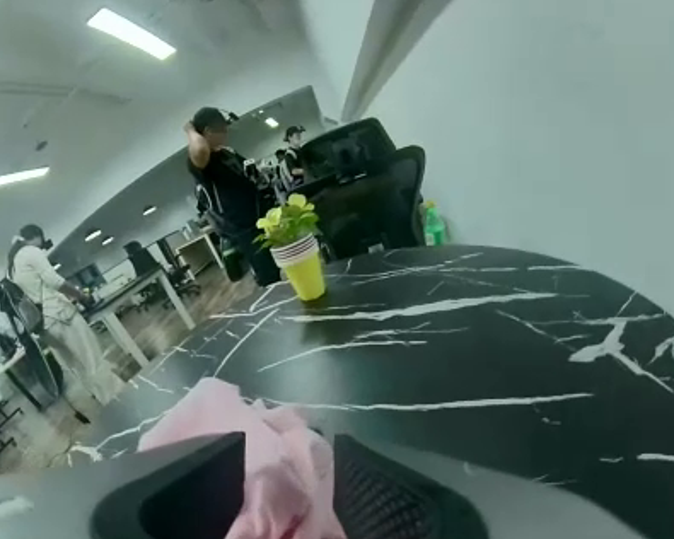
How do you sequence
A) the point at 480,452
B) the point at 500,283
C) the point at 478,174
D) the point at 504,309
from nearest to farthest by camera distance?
the point at 480,452, the point at 504,309, the point at 500,283, the point at 478,174

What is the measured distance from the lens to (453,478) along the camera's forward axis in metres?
0.056

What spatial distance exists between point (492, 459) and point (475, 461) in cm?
1.2

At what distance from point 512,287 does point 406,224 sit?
0.847 m

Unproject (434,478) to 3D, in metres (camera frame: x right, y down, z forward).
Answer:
(0.030, 0.057, 0.057)

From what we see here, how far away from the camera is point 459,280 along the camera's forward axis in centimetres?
34.9

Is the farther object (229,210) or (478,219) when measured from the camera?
(229,210)

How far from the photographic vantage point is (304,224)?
42.0 centimetres

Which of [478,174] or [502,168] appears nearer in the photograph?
[502,168]

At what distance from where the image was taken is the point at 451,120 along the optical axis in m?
1.039

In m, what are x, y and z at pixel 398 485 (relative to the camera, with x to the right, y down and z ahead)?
(0.019, 0.059, 0.057)

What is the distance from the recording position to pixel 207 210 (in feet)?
5.341

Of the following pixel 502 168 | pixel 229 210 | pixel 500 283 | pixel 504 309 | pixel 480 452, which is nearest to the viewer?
pixel 480 452

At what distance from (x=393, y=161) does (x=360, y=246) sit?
1.301 ft

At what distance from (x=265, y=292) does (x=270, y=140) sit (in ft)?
14.429

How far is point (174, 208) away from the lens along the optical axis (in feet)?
14.177

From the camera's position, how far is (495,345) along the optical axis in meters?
0.227

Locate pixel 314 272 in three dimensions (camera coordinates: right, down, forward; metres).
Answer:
(-0.036, 0.004, 0.422)

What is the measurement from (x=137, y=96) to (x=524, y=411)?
5.099 meters

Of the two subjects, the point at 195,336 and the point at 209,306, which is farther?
the point at 209,306

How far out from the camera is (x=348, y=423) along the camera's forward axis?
195 mm

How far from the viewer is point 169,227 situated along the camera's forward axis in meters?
4.407

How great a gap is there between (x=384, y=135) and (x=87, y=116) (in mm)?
4895
